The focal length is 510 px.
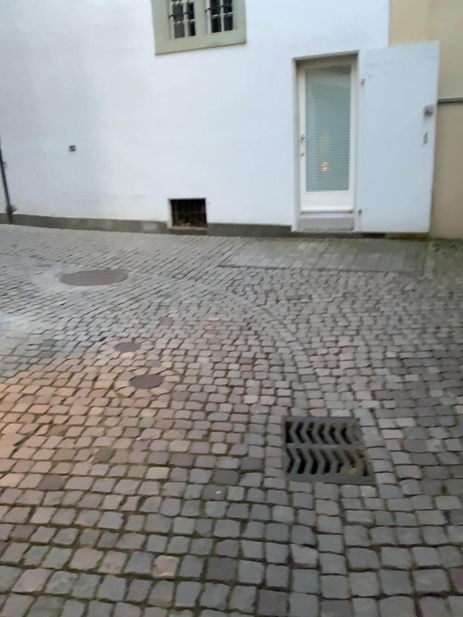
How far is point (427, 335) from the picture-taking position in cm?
355

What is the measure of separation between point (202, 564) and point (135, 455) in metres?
0.75

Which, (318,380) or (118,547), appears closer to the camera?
(118,547)

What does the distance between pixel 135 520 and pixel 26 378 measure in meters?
1.57

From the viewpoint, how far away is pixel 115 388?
3.04 m

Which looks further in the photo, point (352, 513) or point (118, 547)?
point (352, 513)

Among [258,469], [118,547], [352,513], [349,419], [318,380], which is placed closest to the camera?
[118,547]

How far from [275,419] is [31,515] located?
49.8 inches

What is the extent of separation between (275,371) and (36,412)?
1.43m

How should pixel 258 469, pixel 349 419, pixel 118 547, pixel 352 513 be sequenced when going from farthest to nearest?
pixel 349 419 > pixel 258 469 > pixel 352 513 > pixel 118 547

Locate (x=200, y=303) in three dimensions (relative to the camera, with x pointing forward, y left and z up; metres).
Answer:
(4.47, 0.27, -0.02)

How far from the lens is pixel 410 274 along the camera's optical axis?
4.65m

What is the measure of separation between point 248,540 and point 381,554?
18.4 inches

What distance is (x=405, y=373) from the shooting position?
3.11 metres

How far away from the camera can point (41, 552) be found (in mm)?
1819

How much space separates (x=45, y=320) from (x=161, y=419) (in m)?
2.04

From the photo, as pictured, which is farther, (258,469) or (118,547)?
(258,469)

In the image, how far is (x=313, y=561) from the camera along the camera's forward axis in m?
1.76

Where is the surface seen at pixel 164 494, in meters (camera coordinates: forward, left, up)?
(2.11, 0.28, -0.80)

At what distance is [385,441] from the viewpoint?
2.48 metres

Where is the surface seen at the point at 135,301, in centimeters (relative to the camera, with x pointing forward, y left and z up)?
(459, 86, 0)

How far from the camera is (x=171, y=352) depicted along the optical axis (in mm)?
3537

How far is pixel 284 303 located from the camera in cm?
436
